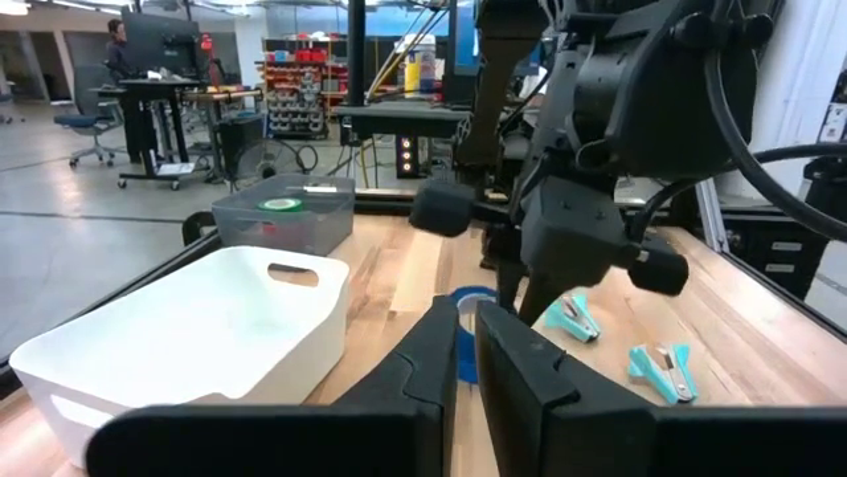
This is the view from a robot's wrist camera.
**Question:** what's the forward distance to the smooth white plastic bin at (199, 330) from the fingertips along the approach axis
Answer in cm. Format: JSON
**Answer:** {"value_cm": 22}

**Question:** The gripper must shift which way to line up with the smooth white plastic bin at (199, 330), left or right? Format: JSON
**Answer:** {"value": "left"}

